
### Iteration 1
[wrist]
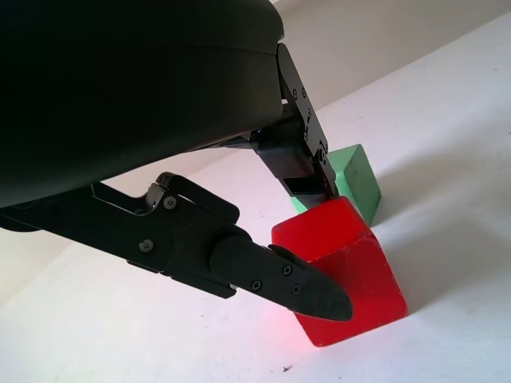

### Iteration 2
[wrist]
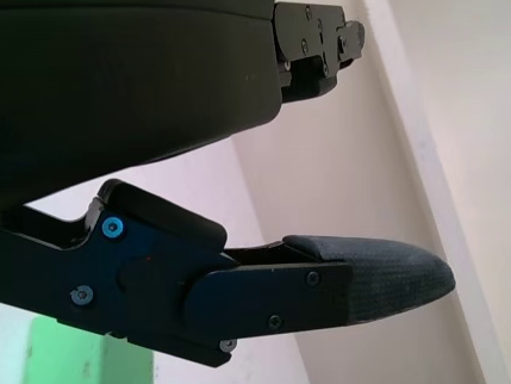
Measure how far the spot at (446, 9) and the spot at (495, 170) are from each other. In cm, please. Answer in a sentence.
It's about 18.3 centimeters.

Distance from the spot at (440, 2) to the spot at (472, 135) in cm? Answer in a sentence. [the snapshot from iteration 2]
That's roughly 15.1 centimeters.

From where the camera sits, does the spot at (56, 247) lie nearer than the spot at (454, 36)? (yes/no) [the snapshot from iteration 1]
No.

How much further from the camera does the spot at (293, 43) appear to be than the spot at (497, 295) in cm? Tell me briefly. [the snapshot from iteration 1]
41.3 centimeters more distance.

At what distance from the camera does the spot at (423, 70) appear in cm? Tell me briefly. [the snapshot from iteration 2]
About 54.0 centimeters.

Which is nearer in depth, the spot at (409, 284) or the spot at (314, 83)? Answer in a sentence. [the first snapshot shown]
Pretty sure it's the spot at (409, 284).

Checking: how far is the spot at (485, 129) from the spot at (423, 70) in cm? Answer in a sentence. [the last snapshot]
I get 9.5 centimeters.

